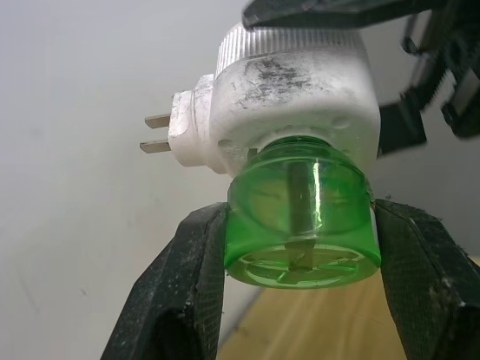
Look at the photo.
Planning a pinch grasp on the green bottle at (302, 232): how wide is it?
3.7 cm.
Estimate the distance between the camera and the green bottle at (302, 232).
8.0 cm.
